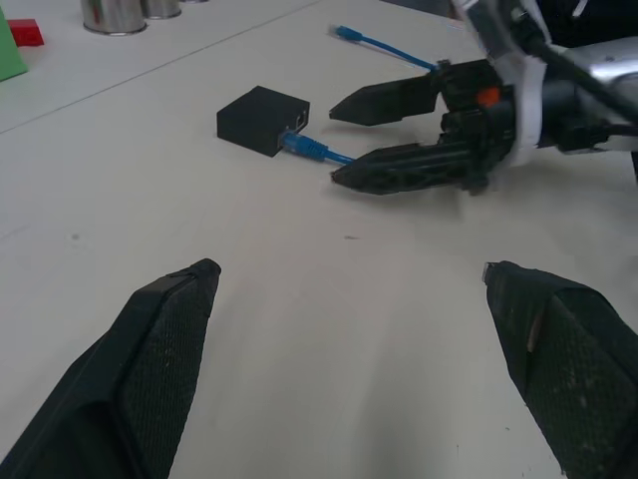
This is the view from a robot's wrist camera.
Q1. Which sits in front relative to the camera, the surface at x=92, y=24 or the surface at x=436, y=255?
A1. the surface at x=436, y=255

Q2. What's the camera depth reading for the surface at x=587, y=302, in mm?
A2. about 71 mm

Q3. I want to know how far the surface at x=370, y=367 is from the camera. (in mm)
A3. about 161 mm

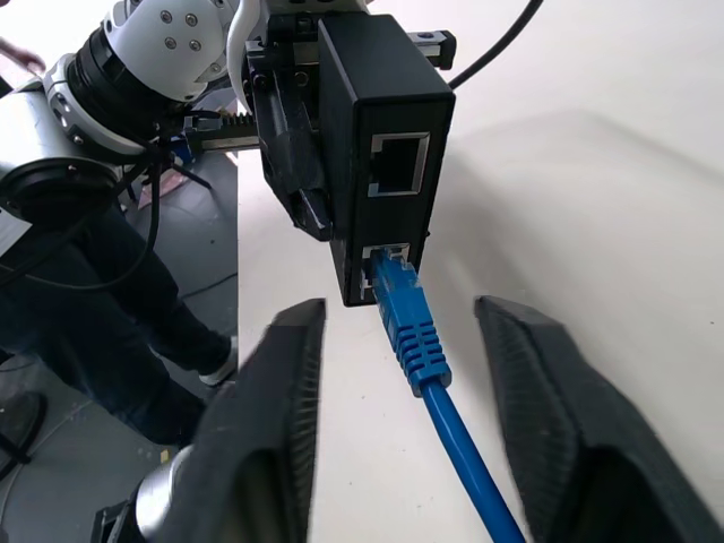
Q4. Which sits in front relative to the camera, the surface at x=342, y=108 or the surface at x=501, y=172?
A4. the surface at x=342, y=108

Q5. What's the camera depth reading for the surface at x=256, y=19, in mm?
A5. about 139 mm

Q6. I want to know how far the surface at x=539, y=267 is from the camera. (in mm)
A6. about 217 mm

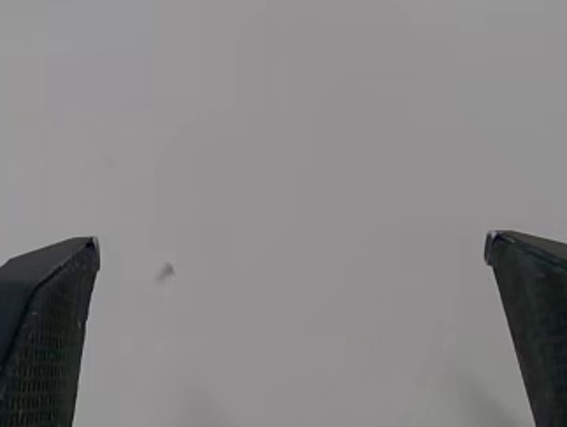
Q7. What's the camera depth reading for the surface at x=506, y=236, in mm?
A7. about 105 mm

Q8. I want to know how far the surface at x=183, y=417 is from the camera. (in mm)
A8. about 148 mm

